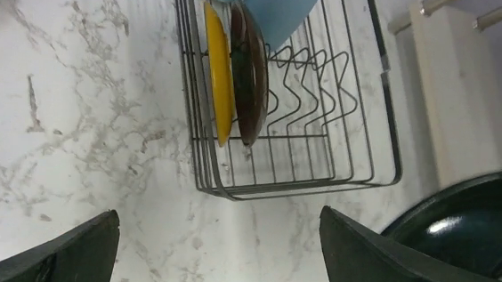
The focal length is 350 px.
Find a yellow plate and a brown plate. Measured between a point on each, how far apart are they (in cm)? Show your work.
Yellow plate: pixel (217, 76), depth ≈ 30.8 cm
Brown plate: pixel (248, 71), depth ≈ 33.4 cm
Offset across the image ≈ 3.2 cm
Depth offset = 33.4 - 30.8 = 2.6 cm
Total distance = √(offset across the image² + depth offset²) = √(3.2² + 2.6²) = 4.1 cm
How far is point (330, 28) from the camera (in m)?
0.573
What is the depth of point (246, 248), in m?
0.441
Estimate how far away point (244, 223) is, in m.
0.445
